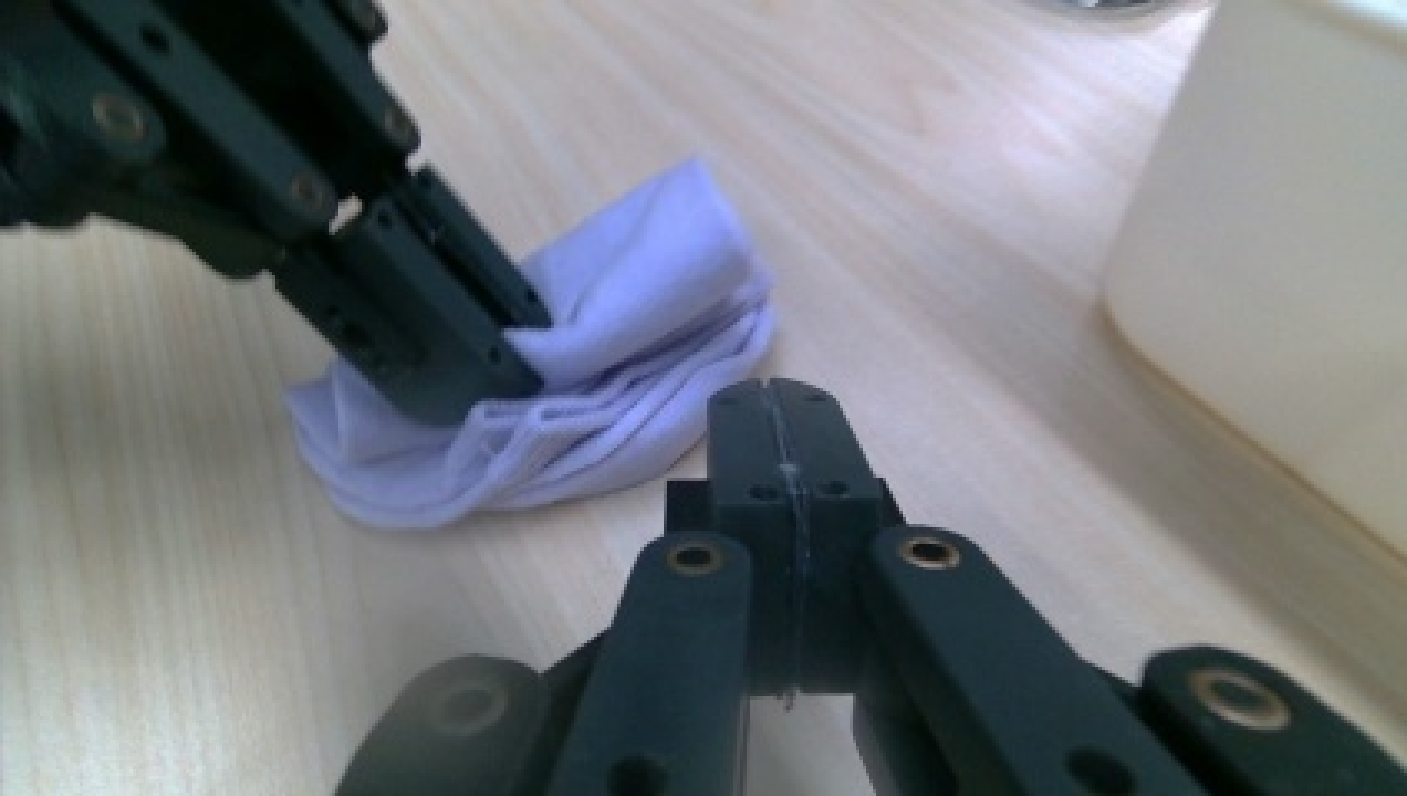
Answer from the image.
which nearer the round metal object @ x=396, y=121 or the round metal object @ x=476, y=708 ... round metal object @ x=476, y=708
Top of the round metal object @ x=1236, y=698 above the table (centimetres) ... 6.6
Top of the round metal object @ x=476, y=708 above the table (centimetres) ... 7.0
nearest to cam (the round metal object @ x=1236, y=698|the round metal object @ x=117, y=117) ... round metal object @ x=1236, y=698
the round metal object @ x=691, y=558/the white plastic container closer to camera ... round metal object
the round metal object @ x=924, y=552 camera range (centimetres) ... 7.2
